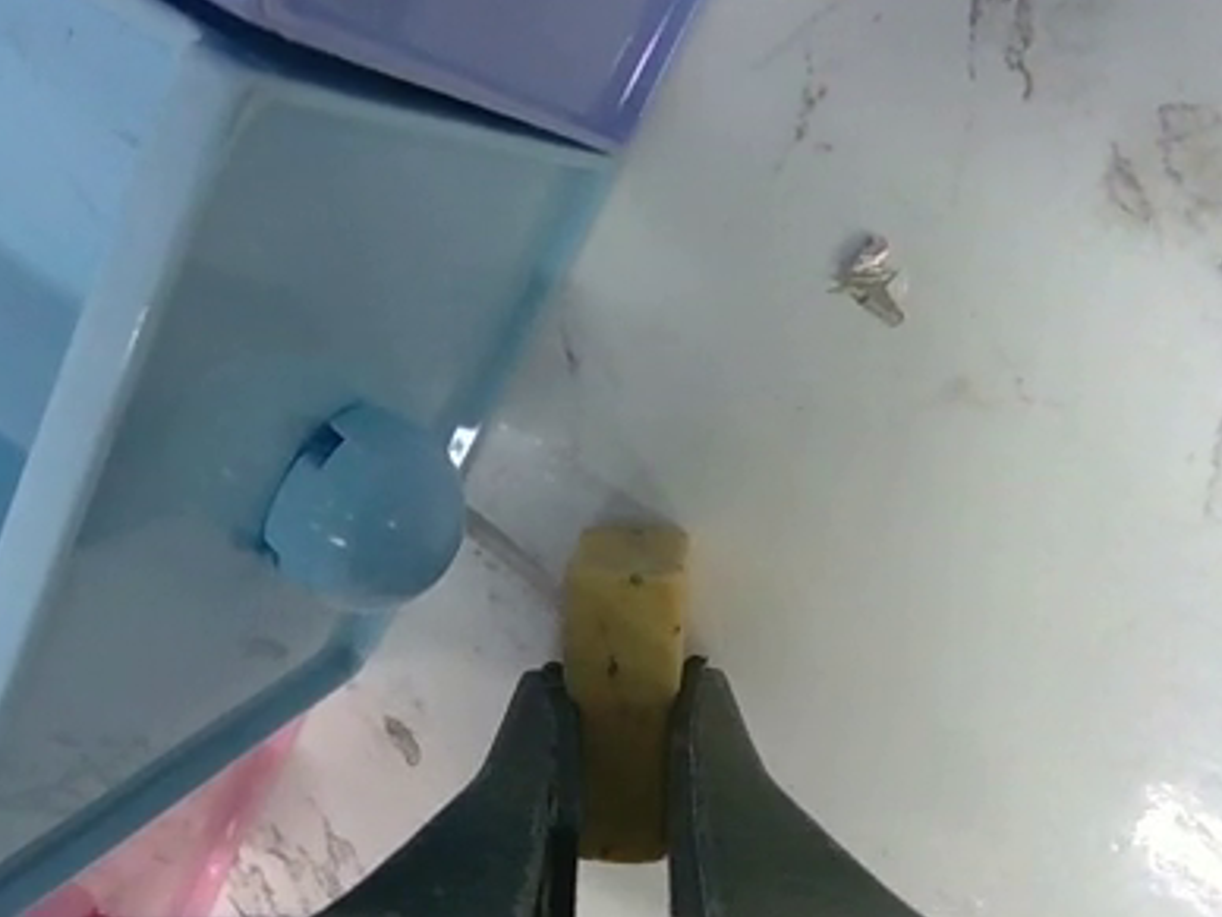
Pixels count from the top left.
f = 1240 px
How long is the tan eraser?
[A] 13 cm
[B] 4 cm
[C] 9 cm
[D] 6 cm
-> [B] 4 cm
